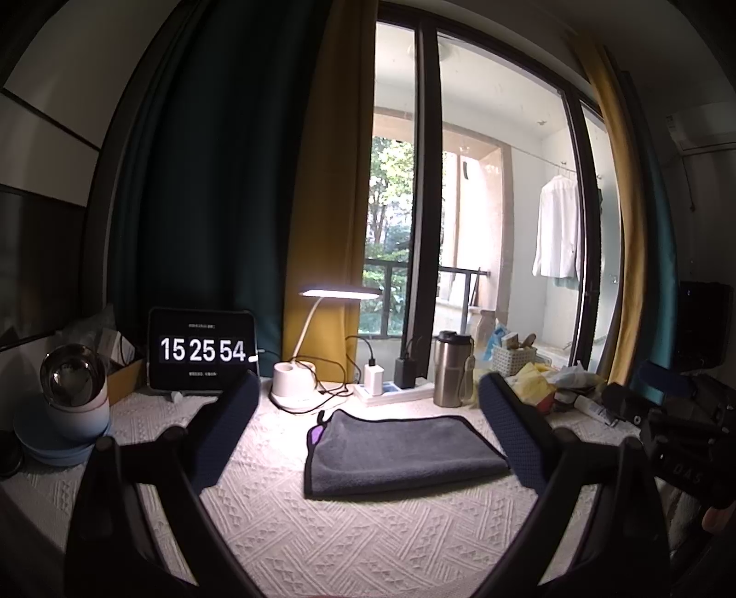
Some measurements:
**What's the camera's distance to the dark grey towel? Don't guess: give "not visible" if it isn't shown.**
The dark grey towel sits about 38.6 centimetres away.

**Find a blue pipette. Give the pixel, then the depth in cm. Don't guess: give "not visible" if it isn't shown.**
not visible

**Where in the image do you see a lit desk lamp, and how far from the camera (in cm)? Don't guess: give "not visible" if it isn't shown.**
(295, 391), 55.5 centimetres

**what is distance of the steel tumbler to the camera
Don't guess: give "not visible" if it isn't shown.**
Somewhere near 56.5 centimetres.

